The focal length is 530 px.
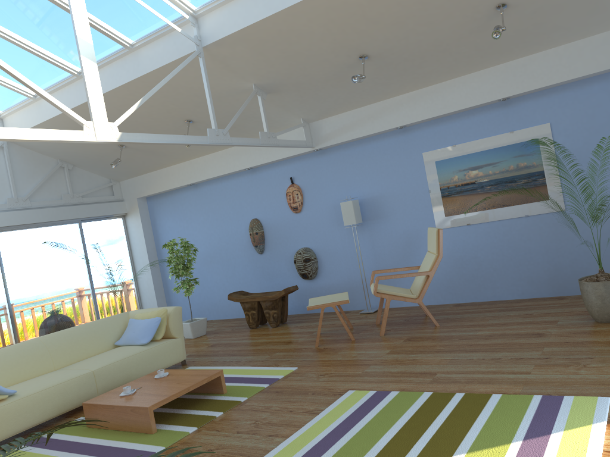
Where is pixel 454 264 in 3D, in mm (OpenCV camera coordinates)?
(1781, 429, 6281)

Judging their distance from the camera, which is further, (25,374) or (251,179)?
(251,179)

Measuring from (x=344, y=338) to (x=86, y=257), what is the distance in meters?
4.18

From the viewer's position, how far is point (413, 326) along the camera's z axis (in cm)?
556

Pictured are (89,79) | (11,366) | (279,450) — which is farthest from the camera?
(11,366)

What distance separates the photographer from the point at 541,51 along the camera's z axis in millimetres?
5336

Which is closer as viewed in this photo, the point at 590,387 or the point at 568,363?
the point at 590,387

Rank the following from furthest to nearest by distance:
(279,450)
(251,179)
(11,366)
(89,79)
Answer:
(251,179) → (11,366) → (89,79) → (279,450)

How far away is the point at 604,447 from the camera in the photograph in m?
2.50

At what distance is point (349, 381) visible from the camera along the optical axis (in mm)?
4178

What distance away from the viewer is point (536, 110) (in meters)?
5.61

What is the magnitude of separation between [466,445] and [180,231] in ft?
22.1

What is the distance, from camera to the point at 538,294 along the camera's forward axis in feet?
19.1

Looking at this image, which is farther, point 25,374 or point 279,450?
point 25,374

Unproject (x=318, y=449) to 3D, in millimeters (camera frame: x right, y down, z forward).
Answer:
(80, 1264, 3018)

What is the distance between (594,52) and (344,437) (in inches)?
172

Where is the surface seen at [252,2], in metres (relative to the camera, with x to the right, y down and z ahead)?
(-0.50, -2.14, 5.01)

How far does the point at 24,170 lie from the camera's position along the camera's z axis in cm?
780

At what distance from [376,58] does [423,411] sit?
145 inches

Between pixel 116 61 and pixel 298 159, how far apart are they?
8.52ft

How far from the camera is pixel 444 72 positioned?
5.74 m

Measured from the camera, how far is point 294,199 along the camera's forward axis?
7.35m

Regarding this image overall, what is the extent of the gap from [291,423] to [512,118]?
13.4 feet
